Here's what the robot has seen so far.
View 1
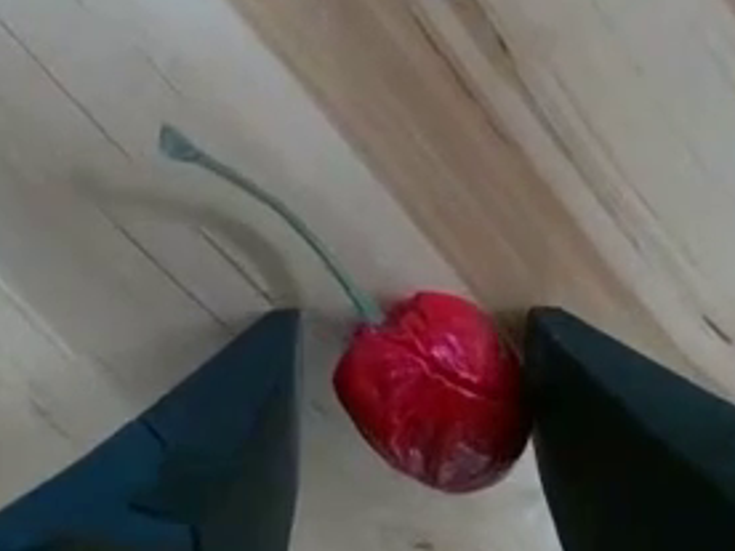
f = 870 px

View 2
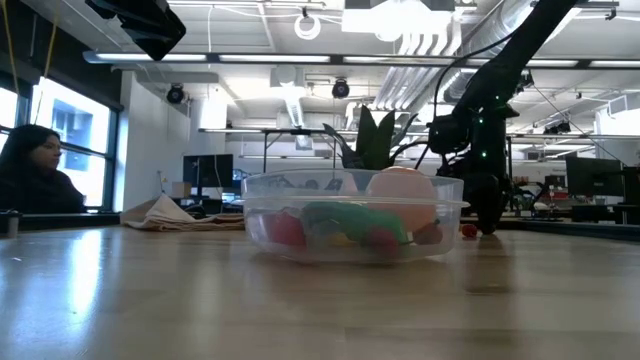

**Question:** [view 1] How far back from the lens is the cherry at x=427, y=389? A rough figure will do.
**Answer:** 10 centimeters

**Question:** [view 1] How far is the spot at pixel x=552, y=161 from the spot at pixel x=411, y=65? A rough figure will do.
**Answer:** 2 centimeters

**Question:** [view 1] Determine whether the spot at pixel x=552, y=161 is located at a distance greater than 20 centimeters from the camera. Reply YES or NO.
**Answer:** NO

